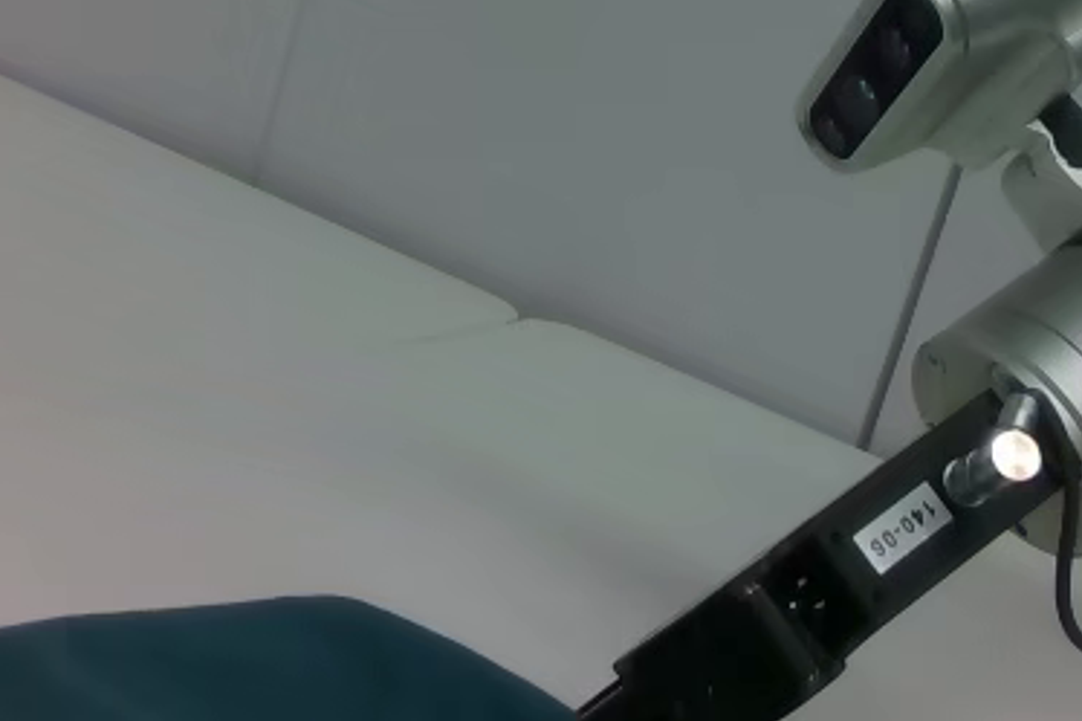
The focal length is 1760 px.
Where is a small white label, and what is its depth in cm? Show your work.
Position in the image: (912, 519)
Edge pixels: (865, 557), (939, 501)
Apparent size = sqrt((939 - 865)^2 + (557 - 501)^2) = 93 px
Physical size: about 2.2 cm
Depth = focal length * physical size / apparent size = 1760 * 2.2 / 93 = 41.6 cm
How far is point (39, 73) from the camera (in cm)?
108.7
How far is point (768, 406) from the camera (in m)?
0.898
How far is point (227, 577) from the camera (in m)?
0.527
